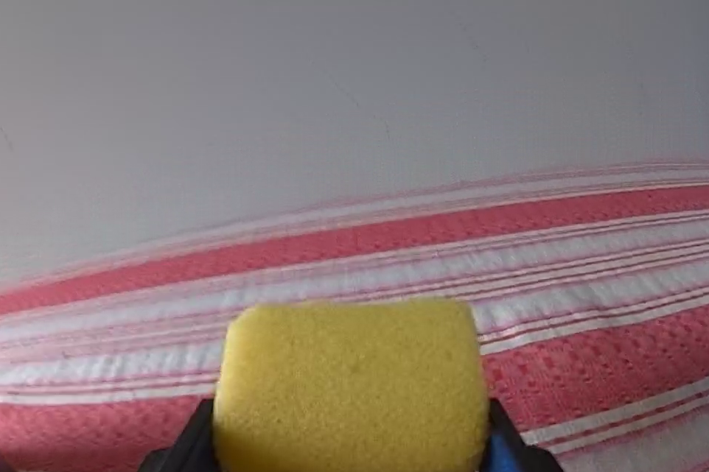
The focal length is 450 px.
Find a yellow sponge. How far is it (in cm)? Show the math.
Pixel: (334, 400)
Opposite edges: (213, 406), (487, 398)
Size in pixels = √((487 - 213)² + (406 - 398)²) = 274 px
True size ≈ 6.5 cm
Depth = focal length · true size / size in pixels = 450 · 6.5 / 274 = 10.7 cm
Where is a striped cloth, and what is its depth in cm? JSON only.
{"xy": [641, 351], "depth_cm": 19.7}
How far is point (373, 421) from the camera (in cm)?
9.8
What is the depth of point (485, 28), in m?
0.32
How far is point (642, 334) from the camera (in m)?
0.21
